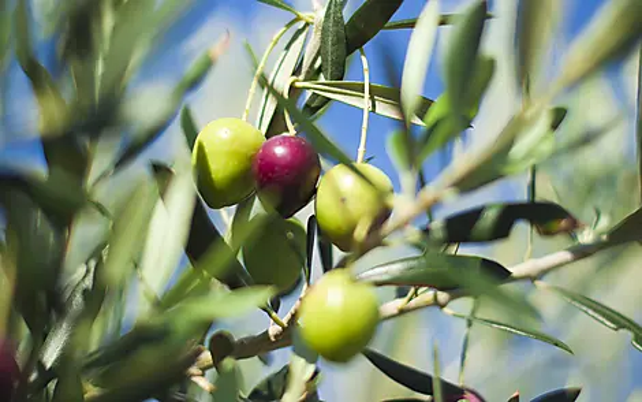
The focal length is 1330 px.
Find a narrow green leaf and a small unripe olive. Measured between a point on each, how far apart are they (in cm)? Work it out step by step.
Narrow green leaf: pixel (432, 271), depth: about 28.1 cm
Small unripe olive: pixel (339, 316), depth: about 26.8 cm
Offset in the image plane: about 2.1 cm
Depth offset = 28.1 - 26.8 = 1.3 cm
Distance = sqrt(offset in the image plane^2 + depth offset^2) = sqrt(2.1^2 + 1.3^2) = 2.5 cm
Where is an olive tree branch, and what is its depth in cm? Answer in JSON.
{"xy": [420, 301], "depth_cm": 35.2}
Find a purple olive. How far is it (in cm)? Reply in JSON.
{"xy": [286, 174], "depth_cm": 32.0}
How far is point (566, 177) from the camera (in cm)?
39.3
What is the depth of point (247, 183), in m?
0.347
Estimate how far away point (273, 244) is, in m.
0.343
